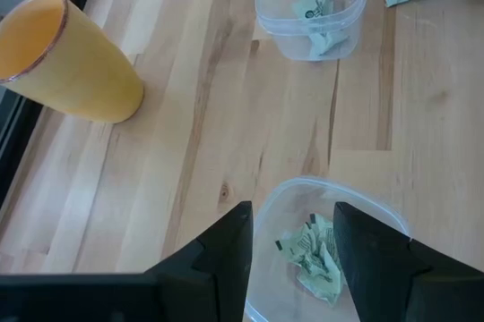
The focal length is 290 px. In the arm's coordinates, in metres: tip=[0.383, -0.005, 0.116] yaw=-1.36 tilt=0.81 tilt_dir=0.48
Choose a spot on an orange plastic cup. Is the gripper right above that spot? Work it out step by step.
Orange plastic cup: at (55, 61)
Where the gripper would land: (323, 248)
Offset right in the image ≈ -0.178 m
Offset up in the image ≈ 0.131 m
Image right, in the arm's axes = (cos(yaw), sin(yaw)) = (cos(-1.36), sin(-1.36)) = (0.209, -0.978)
Image up, in the arm's axes = (-sin(yaw), cos(yaw)) = (0.978, 0.209)
Move = offset right × image right + offset up × image up = -0.178 × (0.209, -0.978) + 0.131 × (0.978, 0.209) = (0.091, 0.201) m
Goal = tip + move = (0.383, -0.005) + (0.091, 0.201) = (0.474, 0.196) m
Length of the move = √(0.091² + 0.201²) = 0.221 m
Lined up (within 0.02 m)? 0.221 ≥ 0.02, so no
